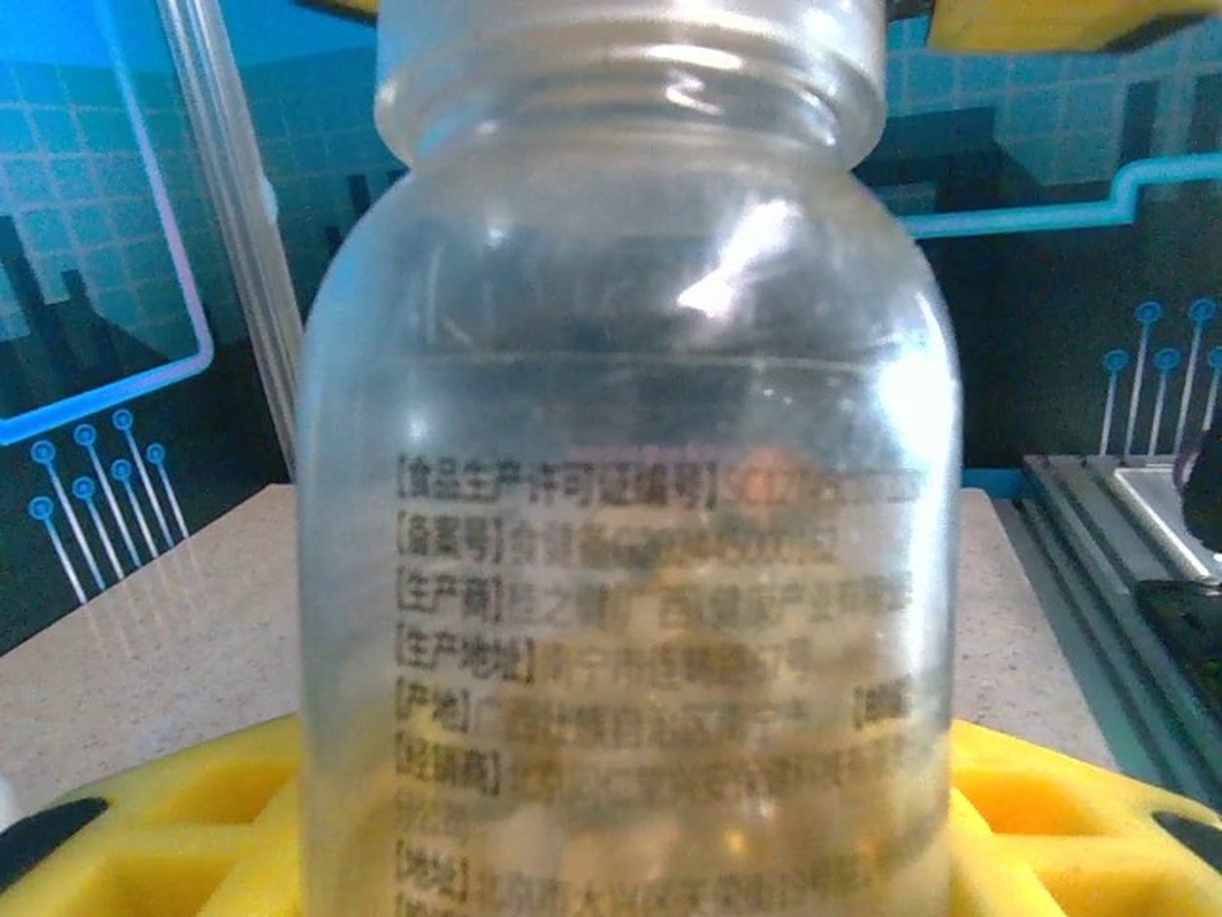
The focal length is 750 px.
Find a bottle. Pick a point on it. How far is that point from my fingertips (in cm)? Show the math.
Where the fingertips would meet: pixel (621, 730), depth ≈ 9.3 cm
Bottle: pixel (631, 478), depth ≈ 5.1 cm
Forward = object depth - fingertip depth = 5.1 - 9.3 = -4.2 cm
Right of the fingertips ≈ 0.0 cm
Down from the fingertips ≈ -3.3 cm
Straight-line distance = √(forward² + right² + down²) = √((-4.2)² + 0.0² + (-3.3)²) = 5.3 cm
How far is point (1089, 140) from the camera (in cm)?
55.2
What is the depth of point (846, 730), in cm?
5.3
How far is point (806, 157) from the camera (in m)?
0.061
